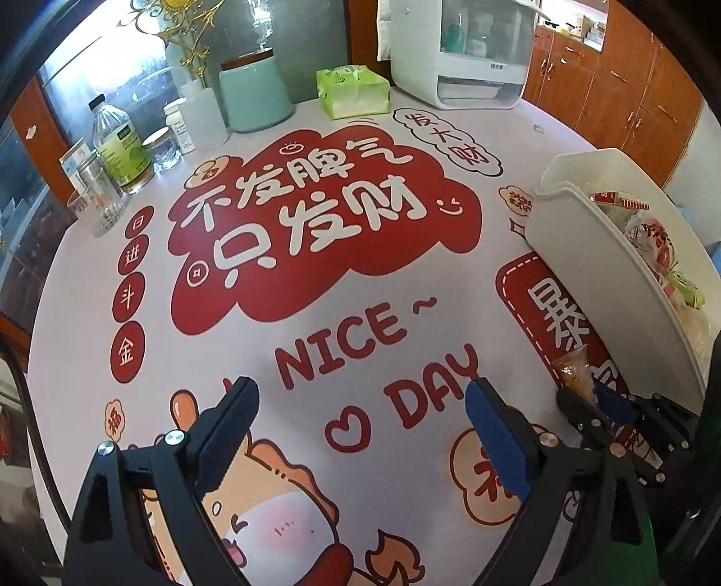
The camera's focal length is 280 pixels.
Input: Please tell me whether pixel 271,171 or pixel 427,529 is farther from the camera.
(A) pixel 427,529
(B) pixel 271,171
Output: B
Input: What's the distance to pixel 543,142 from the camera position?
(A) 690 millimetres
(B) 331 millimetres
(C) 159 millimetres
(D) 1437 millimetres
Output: B
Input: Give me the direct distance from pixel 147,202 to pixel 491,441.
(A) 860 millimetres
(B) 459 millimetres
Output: B
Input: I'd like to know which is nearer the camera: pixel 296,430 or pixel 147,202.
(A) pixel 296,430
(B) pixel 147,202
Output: A
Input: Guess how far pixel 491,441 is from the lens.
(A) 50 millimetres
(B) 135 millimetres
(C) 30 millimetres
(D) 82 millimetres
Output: D
